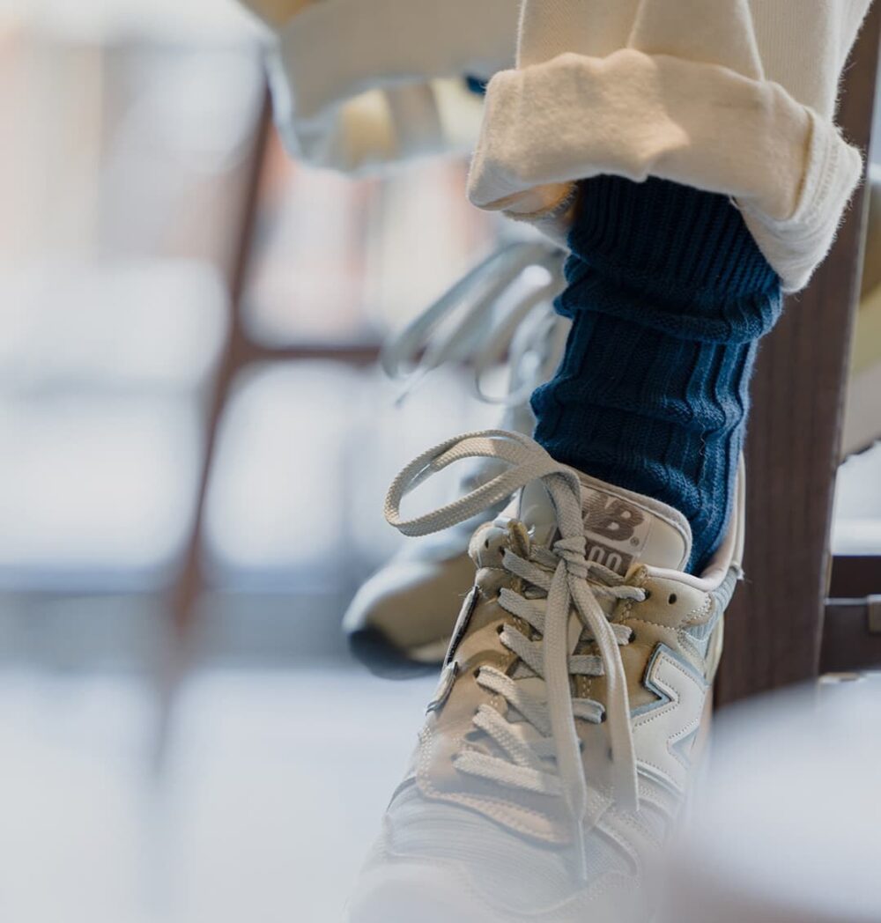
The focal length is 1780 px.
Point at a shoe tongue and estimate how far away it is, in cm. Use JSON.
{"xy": [616, 526], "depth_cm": 73.2}
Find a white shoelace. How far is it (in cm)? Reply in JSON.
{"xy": [548, 622], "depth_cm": 71.4}
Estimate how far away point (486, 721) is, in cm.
70.2
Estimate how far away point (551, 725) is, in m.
0.693
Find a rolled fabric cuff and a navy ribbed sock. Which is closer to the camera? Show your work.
Rolled fabric cuff: pixel (665, 145), depth ≈ 65.8 cm
Navy ribbed sock: pixel (659, 348), depth ≈ 74.3 cm
Depths: 65.8 < 74.3
Answer: rolled fabric cuff
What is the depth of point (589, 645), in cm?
72.2
